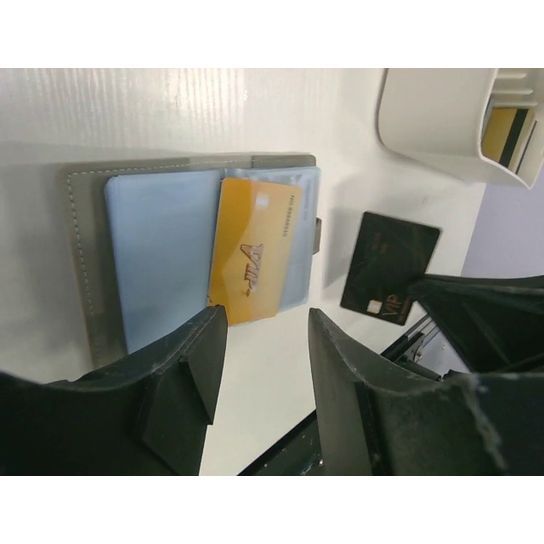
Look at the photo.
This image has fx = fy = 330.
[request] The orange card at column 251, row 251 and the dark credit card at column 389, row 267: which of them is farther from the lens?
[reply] dark credit card
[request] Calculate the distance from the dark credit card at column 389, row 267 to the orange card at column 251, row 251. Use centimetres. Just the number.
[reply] 11.0
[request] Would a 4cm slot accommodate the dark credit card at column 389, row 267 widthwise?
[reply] Nope.
